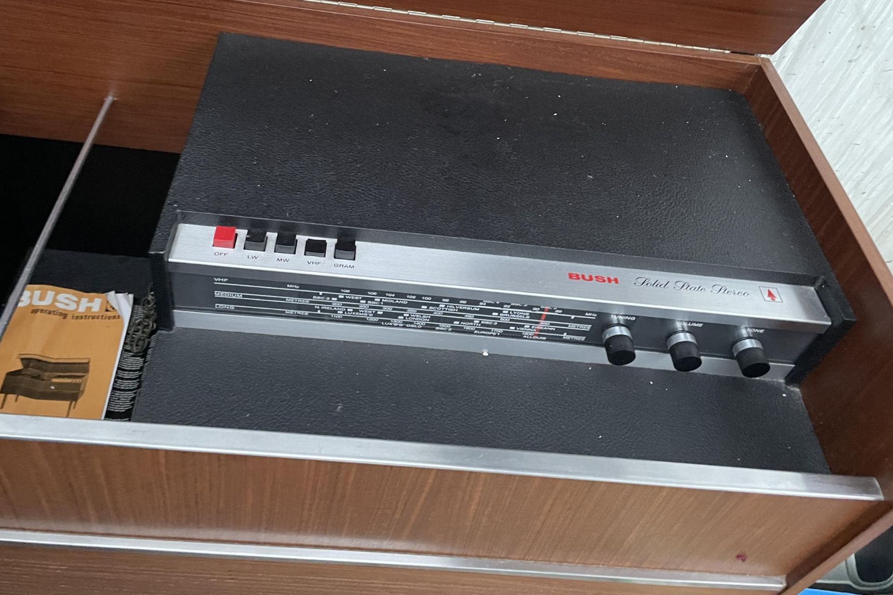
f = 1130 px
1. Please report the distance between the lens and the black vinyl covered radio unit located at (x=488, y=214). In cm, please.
roughly 79.6 cm
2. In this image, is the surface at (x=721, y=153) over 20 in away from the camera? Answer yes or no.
yes
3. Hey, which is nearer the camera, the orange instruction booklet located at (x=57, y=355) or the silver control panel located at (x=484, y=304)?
the silver control panel
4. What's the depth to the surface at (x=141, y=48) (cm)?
roughly 94.0 cm
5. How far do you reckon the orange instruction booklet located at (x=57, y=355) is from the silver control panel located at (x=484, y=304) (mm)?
roughly 432 mm
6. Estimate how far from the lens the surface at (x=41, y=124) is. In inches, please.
roughly 40.0 in
